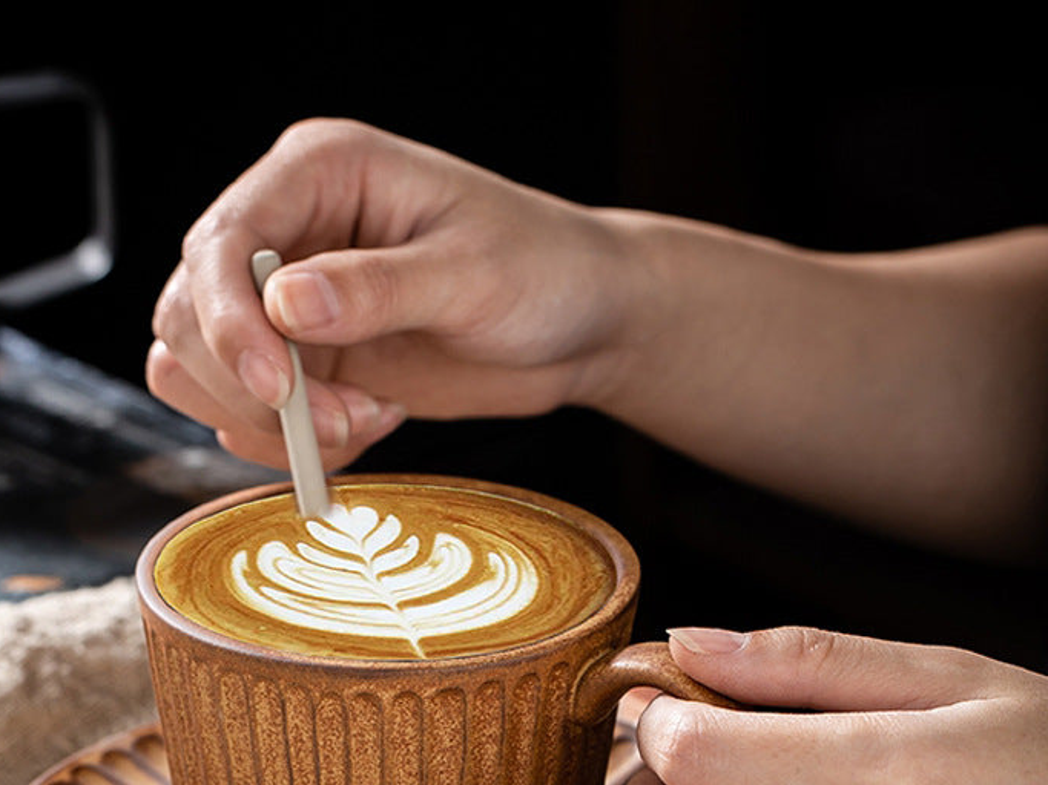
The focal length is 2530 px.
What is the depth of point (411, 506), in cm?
51.3
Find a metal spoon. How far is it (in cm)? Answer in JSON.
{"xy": [298, 417], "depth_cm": 52.6}
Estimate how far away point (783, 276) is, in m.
0.65
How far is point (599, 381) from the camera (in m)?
0.64
